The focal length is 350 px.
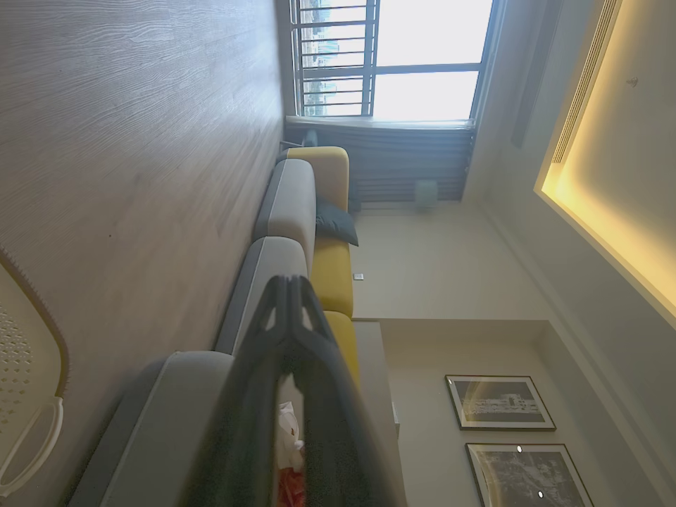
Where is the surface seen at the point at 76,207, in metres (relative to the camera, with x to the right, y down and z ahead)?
(-0.516, -0.091, 0.613)

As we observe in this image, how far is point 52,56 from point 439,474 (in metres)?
2.703

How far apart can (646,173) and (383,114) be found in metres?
2.544

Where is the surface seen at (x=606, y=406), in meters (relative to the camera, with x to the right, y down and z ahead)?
(1.727, 0.990, 2.378)

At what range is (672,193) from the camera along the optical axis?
2513mm

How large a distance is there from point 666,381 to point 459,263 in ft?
5.280

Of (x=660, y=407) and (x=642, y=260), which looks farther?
(x=642, y=260)

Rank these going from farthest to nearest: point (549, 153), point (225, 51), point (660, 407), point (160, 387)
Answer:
point (549, 153) → point (660, 407) → point (225, 51) → point (160, 387)

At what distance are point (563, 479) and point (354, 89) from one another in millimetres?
3896

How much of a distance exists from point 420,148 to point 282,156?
1769mm

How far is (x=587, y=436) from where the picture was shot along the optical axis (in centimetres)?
251.8

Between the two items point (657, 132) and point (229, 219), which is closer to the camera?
point (229, 219)

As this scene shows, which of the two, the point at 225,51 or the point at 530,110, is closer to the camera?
the point at 225,51

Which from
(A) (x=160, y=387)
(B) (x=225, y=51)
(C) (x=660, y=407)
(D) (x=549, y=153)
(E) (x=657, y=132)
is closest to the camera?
(A) (x=160, y=387)

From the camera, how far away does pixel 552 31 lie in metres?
3.370

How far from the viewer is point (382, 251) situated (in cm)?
346.2

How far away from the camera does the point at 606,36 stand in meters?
2.886

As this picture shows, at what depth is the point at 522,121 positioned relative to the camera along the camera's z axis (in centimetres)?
383.7

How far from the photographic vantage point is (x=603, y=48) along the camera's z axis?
2936 mm

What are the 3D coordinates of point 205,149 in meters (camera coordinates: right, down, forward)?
(-0.535, -0.419, 1.312)

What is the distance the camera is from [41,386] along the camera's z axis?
1.297 feet

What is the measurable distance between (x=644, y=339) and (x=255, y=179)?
2.802 metres

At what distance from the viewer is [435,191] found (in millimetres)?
4165
